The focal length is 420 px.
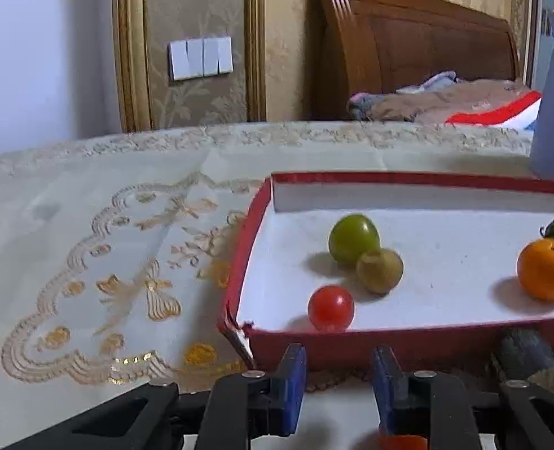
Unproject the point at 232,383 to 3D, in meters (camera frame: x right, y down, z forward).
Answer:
(-0.011, 0.037, 0.096)

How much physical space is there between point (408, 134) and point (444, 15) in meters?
1.358

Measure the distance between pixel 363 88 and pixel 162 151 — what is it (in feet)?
2.779

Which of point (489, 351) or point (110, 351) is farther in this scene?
point (110, 351)

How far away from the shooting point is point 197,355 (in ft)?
0.704

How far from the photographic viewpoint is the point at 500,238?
303 mm

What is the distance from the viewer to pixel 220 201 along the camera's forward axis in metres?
0.388

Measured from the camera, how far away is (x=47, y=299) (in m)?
0.263

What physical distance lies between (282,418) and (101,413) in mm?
44

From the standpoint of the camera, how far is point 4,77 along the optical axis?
0.712 meters

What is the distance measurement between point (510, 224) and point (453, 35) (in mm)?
1665

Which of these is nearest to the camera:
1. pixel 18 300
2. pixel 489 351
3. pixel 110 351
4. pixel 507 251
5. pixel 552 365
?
pixel 552 365

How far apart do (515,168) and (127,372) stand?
18.92 inches

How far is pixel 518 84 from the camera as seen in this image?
5.720ft

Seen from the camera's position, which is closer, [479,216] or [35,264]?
[35,264]

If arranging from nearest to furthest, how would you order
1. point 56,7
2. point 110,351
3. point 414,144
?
point 110,351, point 414,144, point 56,7

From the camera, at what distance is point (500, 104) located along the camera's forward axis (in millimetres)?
1360

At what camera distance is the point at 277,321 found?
23.4cm

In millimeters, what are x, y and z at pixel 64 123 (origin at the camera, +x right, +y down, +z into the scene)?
(-483, -229, 847)

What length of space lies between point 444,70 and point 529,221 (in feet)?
4.933

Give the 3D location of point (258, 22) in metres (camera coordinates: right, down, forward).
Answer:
(-0.061, -0.522, 1.007)

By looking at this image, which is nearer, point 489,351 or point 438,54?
point 489,351

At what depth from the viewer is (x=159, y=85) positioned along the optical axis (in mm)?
894
